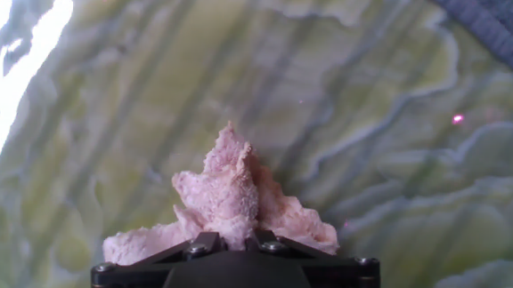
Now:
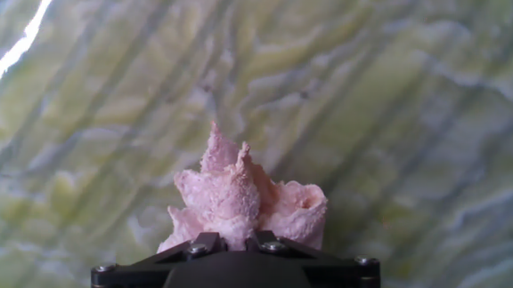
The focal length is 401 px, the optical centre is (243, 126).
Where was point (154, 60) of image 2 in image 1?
out of view
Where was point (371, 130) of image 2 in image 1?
[203, 80]
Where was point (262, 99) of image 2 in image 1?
[77, 60]
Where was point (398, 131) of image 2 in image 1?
[232, 77]
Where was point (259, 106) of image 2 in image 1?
[75, 68]
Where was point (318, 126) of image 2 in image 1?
[144, 83]
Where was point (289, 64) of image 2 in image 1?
[102, 16]
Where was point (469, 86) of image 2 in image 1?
[300, 17]
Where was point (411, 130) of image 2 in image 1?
[246, 74]
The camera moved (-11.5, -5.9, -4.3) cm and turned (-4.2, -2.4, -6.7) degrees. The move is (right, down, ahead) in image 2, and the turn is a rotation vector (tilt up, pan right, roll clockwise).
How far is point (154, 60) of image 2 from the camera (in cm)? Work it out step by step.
Match in image 1: out of view, so can't triangulate
Estimated depth ≈ 33.9 cm
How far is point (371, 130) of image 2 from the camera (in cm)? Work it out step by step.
Match in image 1: (203, 80)
Lens distortion: small
Corrected for the turn = (203, 80) rotated by (4.2, 2.4, 6.7) degrees = (227, 47)
Shift in x = 227 - 371 = -144 px
Pixels from centre = 227 - 243 = -16 px
Depth = (focal length · move right - pixels from centre · move ahead) / shift = (401 · (-11.5) - (-16) · (-4.3)) / (-144) = (-4611.5 - 68.8) / (-144) = -4680.3 / (-144) = 32.5 cm
